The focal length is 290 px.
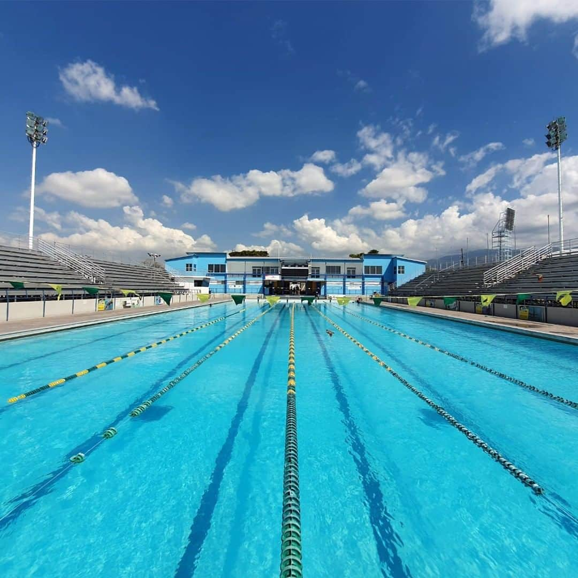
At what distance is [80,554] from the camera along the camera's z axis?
266 centimetres

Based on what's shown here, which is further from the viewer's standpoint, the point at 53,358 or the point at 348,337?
the point at 348,337

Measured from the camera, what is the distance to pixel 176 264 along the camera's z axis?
1932 inches

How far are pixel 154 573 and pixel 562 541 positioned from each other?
12.7ft

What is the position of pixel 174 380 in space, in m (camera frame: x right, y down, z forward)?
(-2.82, 2.24, 7.04)

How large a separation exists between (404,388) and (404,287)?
113ft

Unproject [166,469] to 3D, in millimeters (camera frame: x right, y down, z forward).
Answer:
(-1666, 2450, 3893)

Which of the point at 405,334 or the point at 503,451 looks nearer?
the point at 503,451

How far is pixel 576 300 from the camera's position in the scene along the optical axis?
14.2 m

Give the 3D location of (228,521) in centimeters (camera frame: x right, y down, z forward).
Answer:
(-65, 252, 311)

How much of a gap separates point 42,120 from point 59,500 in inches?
1339

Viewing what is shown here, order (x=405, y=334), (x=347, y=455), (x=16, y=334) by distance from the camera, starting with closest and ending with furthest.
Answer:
(x=347, y=455) < (x=16, y=334) < (x=405, y=334)

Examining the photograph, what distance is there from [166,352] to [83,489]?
667 cm

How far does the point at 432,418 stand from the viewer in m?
5.38

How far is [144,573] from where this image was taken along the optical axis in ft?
8.15

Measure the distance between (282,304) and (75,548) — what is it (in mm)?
31555

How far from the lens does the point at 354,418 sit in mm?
5465

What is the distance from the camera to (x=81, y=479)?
11.9ft

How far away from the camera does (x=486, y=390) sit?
670 cm

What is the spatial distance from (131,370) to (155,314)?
13.5m

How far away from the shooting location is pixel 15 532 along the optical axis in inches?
111

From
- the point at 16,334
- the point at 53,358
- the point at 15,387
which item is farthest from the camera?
the point at 16,334

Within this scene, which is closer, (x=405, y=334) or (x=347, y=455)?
(x=347, y=455)
